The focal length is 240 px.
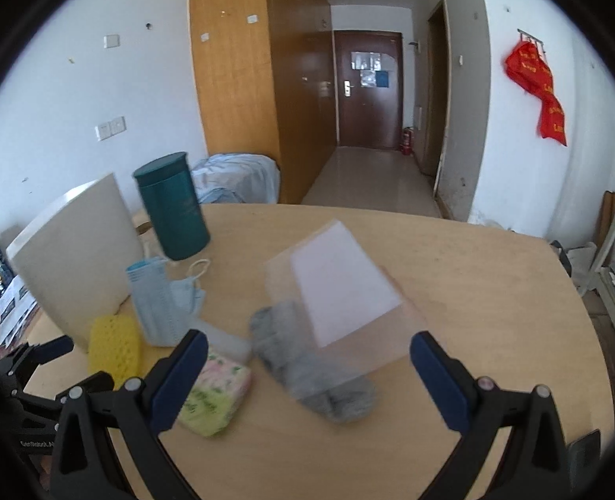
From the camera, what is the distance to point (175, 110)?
1179 mm

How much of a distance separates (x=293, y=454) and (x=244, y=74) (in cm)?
169.3

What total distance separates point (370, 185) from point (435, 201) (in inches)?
26.61

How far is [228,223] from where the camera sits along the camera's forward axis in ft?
1.310

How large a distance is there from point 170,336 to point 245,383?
94 mm

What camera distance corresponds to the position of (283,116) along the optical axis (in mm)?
1460

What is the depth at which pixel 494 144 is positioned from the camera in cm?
96.4

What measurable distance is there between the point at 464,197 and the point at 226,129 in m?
1.682

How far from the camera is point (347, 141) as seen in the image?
3.567m

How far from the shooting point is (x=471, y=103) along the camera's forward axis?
1.076m

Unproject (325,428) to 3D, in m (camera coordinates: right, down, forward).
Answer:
(0.014, 0.134, 0.147)

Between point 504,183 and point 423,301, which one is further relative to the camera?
point 504,183

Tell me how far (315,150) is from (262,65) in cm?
124.3

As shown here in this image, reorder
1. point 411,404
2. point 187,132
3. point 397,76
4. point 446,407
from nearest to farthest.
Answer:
point 446,407 → point 411,404 → point 187,132 → point 397,76

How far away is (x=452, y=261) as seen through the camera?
0.929ft

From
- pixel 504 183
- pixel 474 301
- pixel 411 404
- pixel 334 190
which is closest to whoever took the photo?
pixel 411 404

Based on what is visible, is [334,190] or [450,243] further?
[334,190]

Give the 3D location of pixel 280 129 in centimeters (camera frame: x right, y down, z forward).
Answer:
(-17.6, -79.2, 144.4)

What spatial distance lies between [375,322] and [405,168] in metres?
3.033

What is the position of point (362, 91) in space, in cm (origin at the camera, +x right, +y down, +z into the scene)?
(81.0, -239.2, 301.1)

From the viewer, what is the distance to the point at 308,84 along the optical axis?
1.841 m

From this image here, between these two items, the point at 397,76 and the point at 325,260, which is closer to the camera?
the point at 325,260

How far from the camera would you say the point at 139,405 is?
0.052 meters
